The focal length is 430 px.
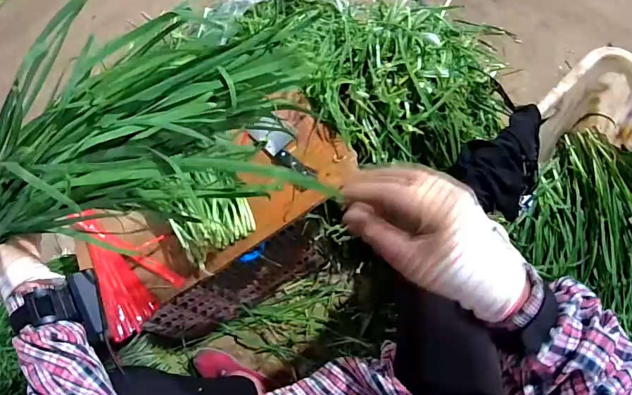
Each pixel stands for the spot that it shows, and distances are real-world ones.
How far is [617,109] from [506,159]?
36.6 centimetres

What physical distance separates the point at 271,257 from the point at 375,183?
0.616 metres

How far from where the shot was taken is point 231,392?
2.347 feet

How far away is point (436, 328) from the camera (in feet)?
1.673

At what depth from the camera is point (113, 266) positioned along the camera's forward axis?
0.774 metres

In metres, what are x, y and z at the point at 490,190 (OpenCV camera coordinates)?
(0.264, -0.003, 0.616)

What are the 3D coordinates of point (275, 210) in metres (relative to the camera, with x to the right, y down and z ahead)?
(-0.071, 0.023, 0.757)

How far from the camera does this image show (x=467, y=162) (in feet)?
2.131

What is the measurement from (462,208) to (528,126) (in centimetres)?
41.4

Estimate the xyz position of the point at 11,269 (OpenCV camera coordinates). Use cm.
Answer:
(-29.9, 8.6, 35.2)

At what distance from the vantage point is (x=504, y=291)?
0.298m

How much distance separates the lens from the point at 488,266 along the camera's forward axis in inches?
11.71

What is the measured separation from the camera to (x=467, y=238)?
29.7cm

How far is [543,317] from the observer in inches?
11.61

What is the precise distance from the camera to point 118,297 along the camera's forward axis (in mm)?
744
